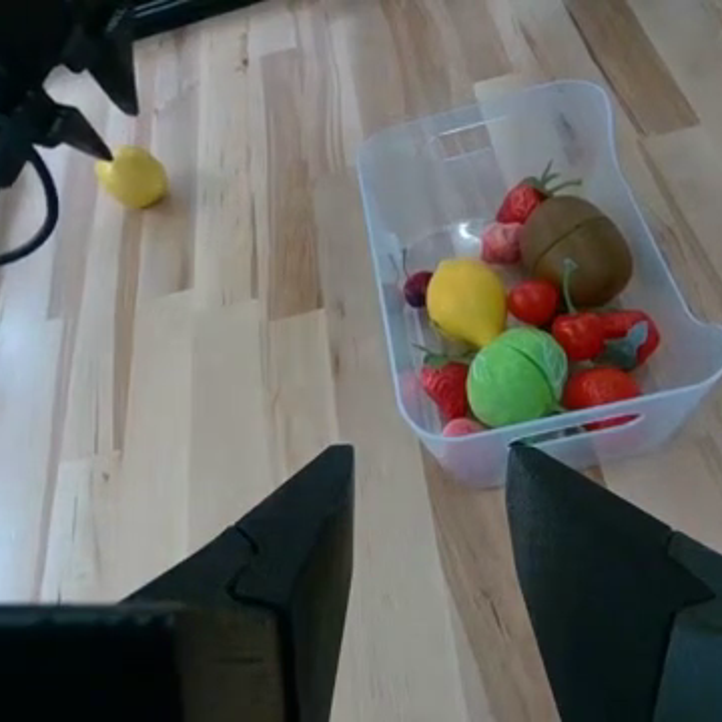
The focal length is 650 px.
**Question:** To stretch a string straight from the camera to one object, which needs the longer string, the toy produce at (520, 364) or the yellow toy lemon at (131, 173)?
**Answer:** the yellow toy lemon

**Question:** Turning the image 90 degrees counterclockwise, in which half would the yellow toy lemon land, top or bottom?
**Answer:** bottom

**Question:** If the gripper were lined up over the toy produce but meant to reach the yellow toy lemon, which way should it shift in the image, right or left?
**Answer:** left

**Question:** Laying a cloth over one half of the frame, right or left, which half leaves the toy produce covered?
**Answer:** right

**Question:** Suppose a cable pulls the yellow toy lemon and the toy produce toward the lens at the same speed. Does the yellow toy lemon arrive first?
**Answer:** no

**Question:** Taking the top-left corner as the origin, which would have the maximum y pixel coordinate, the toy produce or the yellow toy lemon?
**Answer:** the toy produce

